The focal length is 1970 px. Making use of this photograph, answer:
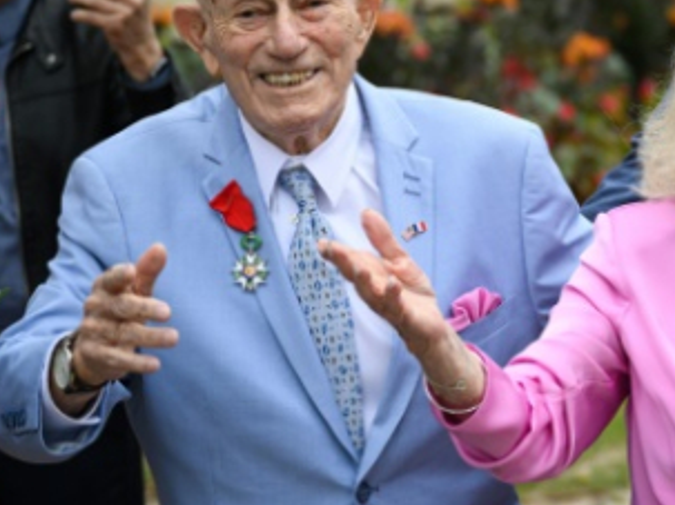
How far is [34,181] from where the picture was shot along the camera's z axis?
492cm

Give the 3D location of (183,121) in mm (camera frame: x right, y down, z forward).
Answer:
(-268, -230, 3490)

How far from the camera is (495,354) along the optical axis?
3340mm

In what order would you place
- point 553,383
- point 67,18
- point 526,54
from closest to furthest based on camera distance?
point 553,383 → point 67,18 → point 526,54

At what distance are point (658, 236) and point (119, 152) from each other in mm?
951

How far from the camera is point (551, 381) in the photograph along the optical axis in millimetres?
3014

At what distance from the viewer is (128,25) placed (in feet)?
15.9

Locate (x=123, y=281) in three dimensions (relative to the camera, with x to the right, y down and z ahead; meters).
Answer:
(-0.31, 0.04, 2.91)

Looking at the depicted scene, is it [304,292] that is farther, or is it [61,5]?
[61,5]

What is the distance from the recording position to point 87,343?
2975 millimetres

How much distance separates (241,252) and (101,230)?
0.24 m

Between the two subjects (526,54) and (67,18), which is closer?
(67,18)

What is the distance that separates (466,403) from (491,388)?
0.04m

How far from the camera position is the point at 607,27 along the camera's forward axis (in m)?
13.6

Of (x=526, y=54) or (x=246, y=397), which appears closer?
(x=246, y=397)

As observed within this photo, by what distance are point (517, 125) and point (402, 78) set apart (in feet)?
22.5

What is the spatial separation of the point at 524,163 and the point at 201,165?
1.83 ft

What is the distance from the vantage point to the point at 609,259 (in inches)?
125

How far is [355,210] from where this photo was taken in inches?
134

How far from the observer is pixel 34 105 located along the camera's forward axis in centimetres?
499

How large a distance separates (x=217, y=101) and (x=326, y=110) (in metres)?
0.30

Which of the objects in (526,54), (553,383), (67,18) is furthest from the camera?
(526,54)

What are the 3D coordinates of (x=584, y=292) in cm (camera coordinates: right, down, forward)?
(40, 6, 314)
